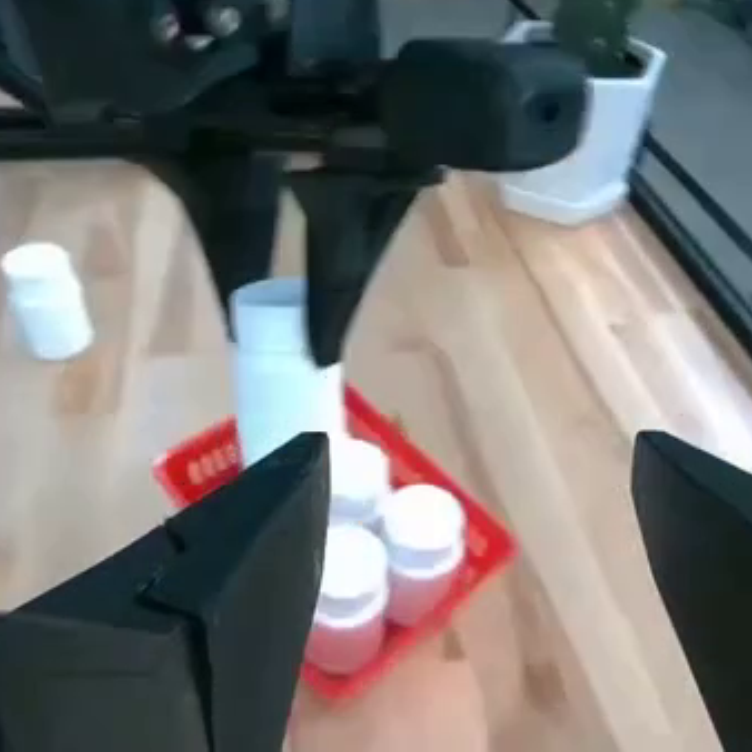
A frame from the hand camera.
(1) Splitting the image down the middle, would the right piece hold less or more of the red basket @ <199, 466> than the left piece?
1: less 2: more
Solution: 1
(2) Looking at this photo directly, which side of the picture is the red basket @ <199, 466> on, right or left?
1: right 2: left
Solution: 2
